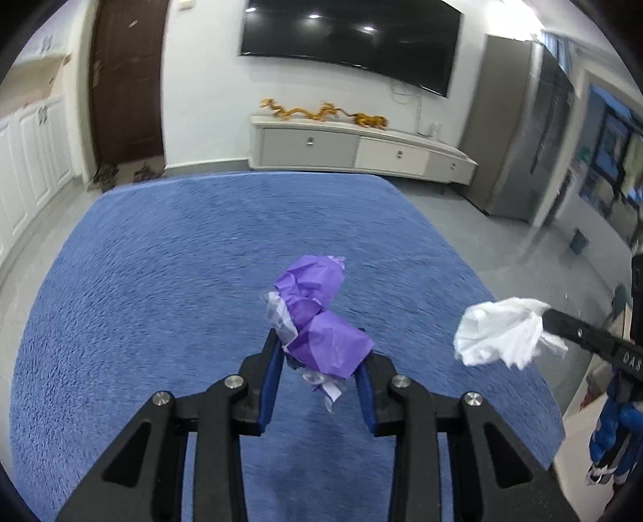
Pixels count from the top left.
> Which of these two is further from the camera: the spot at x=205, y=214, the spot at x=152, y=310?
The spot at x=205, y=214
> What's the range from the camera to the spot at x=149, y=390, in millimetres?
140 mm
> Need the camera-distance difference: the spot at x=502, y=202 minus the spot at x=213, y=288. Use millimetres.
1423 mm
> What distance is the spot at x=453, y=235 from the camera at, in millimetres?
1355 mm
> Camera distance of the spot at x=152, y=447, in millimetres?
43 mm
